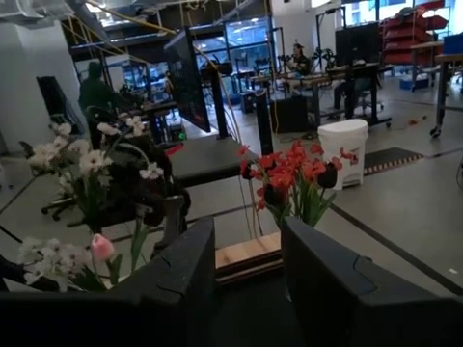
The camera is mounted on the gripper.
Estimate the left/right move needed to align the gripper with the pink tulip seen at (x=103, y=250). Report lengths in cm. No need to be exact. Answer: 19 cm to the left.
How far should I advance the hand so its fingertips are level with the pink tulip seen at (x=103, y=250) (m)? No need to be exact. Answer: That'd be 0.31 m.
